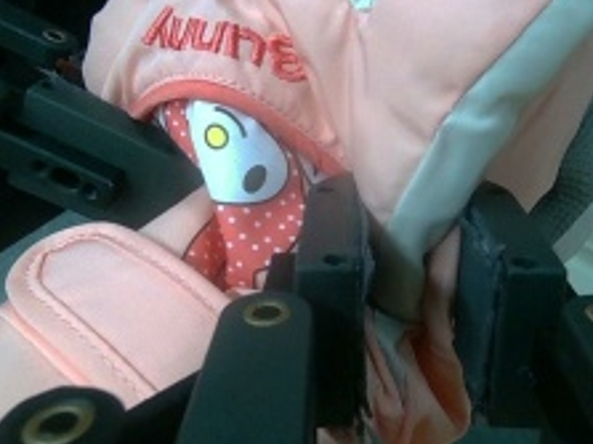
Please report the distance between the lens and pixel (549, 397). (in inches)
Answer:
2.9 inches
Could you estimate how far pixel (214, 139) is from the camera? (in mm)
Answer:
102 millimetres
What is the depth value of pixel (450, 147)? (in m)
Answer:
0.081 metres
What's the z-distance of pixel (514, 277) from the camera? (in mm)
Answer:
71 millimetres
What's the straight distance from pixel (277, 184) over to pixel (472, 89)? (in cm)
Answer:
3.9 centimetres
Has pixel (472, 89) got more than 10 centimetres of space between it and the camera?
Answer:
no
